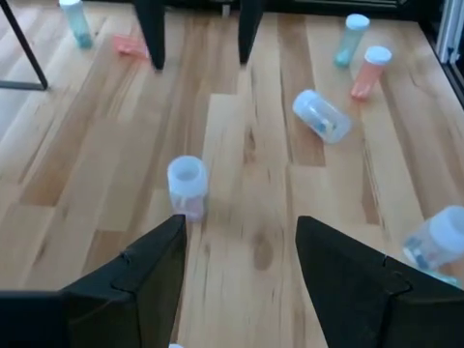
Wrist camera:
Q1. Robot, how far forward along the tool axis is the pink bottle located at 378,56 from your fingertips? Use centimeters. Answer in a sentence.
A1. The approach-axis offset between the TCP and the pink bottle located at 378,56 is 27.0 cm.

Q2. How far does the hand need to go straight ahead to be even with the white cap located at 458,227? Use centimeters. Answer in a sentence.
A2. The remaining forward travel before the fingers are even with the white cap located at 458,227 is 10.5 cm.

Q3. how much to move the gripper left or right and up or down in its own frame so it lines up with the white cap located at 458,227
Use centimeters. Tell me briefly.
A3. Shift 16.6 cm right and 5.7 cm down.

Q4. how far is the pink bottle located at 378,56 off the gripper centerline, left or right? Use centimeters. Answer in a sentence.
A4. Compared with the fingertips, the pink bottle located at 378,56 sits off to the side by 16.4 cm right.

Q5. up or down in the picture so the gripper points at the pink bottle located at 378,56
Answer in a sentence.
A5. Aiming the end effector at the pink bottle located at 378,56 requires, in the camera image, a move up.

